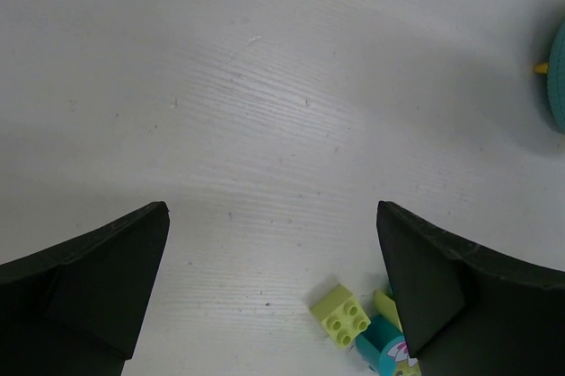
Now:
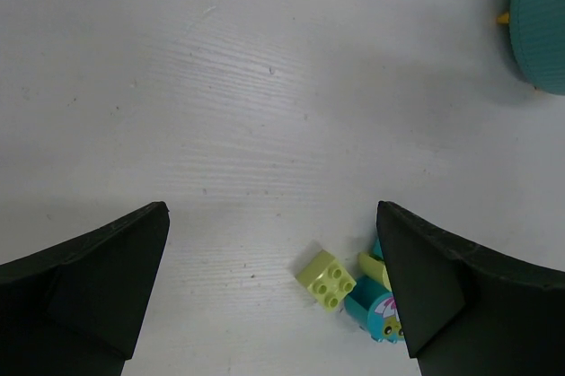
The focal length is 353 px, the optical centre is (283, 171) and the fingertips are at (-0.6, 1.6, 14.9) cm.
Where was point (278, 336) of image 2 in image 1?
[286, 367]
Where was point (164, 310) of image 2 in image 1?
[178, 329]
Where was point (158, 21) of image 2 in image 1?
[204, 46]
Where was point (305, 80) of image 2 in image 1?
[340, 114]
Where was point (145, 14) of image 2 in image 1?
[192, 38]
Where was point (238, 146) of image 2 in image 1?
[267, 174]
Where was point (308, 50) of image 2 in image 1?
[345, 85]
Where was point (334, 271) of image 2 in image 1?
[349, 308]
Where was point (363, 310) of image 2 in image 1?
[375, 350]
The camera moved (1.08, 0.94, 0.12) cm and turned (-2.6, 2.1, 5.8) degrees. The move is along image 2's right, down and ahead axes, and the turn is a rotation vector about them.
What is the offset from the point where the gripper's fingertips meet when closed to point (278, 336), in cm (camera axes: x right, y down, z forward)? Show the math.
Same point in image 1: (286, 367)
Lens distortion: small
Without the rotation = (286, 367) rotated by (2.6, -2.1, -5.8) degrees = (292, 346)
Disparity in x = 292 - 278 = 14 px
Pixels from centre = 292 - 283 = 9 px
Depth = (focal length × move right - pixels from centre × move ahead) / disparity = (353 × 1.08 - 9 × 0.12) / 14 = (381.24 - 1.08) / 14 = 380.16 / 14 = 27.2 cm
Right of the camera = (x - centre x) × depth / focal length = (278 - 283) × 27.2 / 353 = -0.4 cm
Down from the camera = (y - centre y) × depth / focal length = (336 - 171) × 27.2 / 353 = 12.7 cm
Offset = (right, down, depth) - fingertips = (-0.4, 12.7, 27.2) - (-0.6, 1.6, 14.9) = (0.2, 11.1, 12.3) cm
Is that point where the fingertips would close? no
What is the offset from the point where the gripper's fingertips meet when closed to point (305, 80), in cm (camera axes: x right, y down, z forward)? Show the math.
Same point in image 1: (340, 114)
Lens distortion: small
Without the rotation = (340, 114) rotated by (2.6, -2.1, -5.8) degrees = (320, 93)
Disparity in x = 320 - 305 = 15 px
Pixels from centre = 320 - 283 = 37 px
Depth = (focal length × move right - pixels from centre × move ahead) / disparity = (353 × 1.08 - 37 × 0.12) / 15 = (381.24 - 4.44) / 15 = 376.8 / 15 = 25.1 cm
Right of the camera = (x - centre x) × depth / focal length = (305 - 283) × 25.1 / 353 = 1.6 cm
Down from the camera = (y - centre y) × depth / focal length = (80 - 171) × 25.1 / 353 = -6.5 cm
Offset = (right, down, depth) - fingertips = (1.6, -6.5, 25.1) - (-0.6, 1.6, 14.9) = (2.2, -8.1, 10.2) cm
Is that point where the fingertips would close? no
